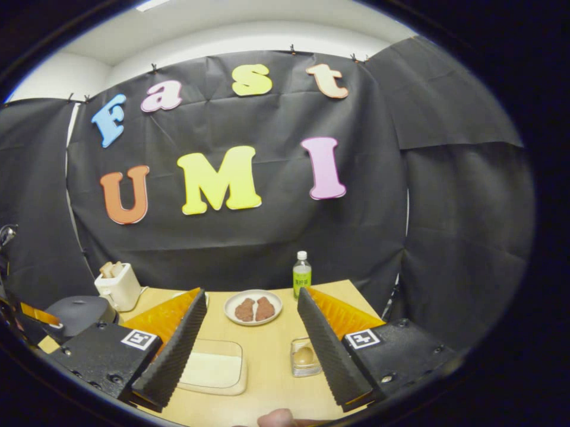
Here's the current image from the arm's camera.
Depth of the spot at pixel (344, 199) from the viewer? Use a full sentence. -> Measured from the camera, the spot at pixel (344, 199) is 84.1 cm away.
What distance separates the spot at pixel (126, 213) from the camera? Use a full sentence. -> Seen from the camera, the spot at pixel (126, 213) lies at a depth of 67.4 cm.
camera to the spot at pixel (190, 268) distance pls
Use a full sentence. -> The camera sees the spot at pixel (190, 268) at a depth of 76.7 cm.
How long would a straight line from the spot at pixel (399, 244) to the spot at pixel (269, 158) be? Use a full sentence. -> The distance separating the spot at pixel (399, 244) and the spot at pixel (269, 158) is roughly 83.7 cm.
i need the depth for the spot at pixel (265, 213)
Use a full sentence. -> The distance from the camera to the spot at pixel (265, 213) is 80.7 cm.
Report the depth value at the spot at pixel (399, 244). Use a full sentence. -> The spot at pixel (399, 244) is at a depth of 89.1 cm.
Estimate the distance between the camera and the spot at pixel (269, 158). Use a full sentence. -> The depth of the spot at pixel (269, 158) is 79.3 cm.
